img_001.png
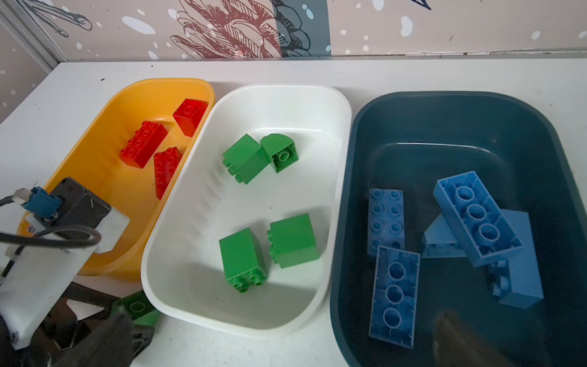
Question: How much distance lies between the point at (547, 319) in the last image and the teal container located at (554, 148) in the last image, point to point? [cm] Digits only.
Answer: 12.1

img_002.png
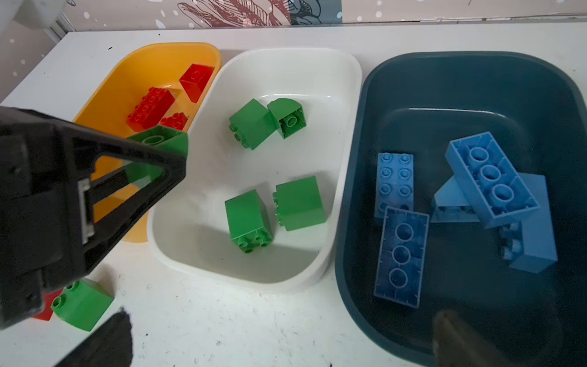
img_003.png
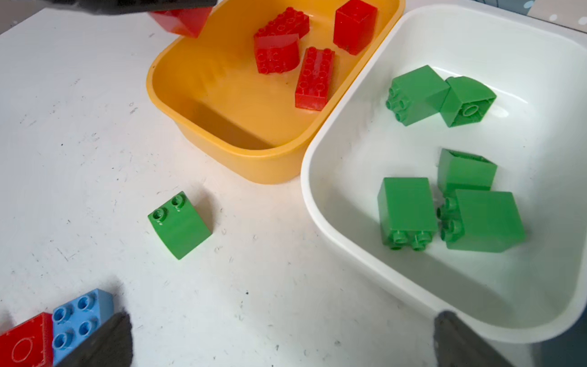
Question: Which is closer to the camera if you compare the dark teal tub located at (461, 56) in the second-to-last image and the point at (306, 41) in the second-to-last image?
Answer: dark teal tub located at (461, 56) in the second-to-last image

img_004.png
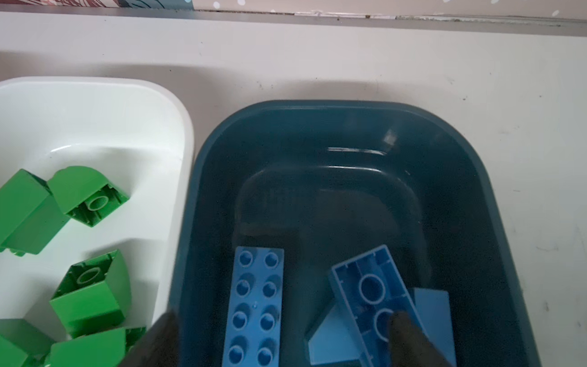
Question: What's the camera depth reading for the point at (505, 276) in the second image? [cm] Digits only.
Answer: 24.6

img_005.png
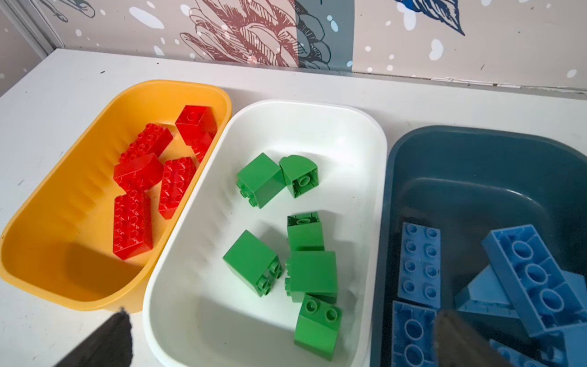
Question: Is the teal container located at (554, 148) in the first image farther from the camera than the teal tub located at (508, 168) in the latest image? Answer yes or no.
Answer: no

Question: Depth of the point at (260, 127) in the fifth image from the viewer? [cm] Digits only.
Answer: 34.3

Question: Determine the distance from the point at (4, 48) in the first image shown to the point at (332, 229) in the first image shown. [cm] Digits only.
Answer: 76.4

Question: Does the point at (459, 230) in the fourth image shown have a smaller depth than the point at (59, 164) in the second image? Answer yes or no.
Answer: no

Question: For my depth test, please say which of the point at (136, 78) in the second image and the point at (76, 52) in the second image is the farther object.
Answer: point at (76, 52) in the second image

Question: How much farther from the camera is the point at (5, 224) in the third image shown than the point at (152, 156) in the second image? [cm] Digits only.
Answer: 10.1

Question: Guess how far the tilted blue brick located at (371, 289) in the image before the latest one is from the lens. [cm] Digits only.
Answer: 16.1

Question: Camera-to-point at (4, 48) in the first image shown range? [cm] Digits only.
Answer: 57.8

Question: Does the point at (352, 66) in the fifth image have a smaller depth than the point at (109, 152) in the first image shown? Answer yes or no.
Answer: no

